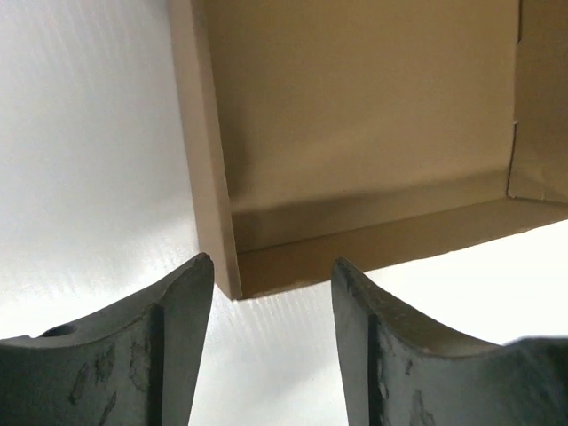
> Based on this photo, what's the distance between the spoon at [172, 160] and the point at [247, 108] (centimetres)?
not in this picture
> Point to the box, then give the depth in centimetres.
[229, 282], 16.4 cm
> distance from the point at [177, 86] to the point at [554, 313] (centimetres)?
~40.1 cm
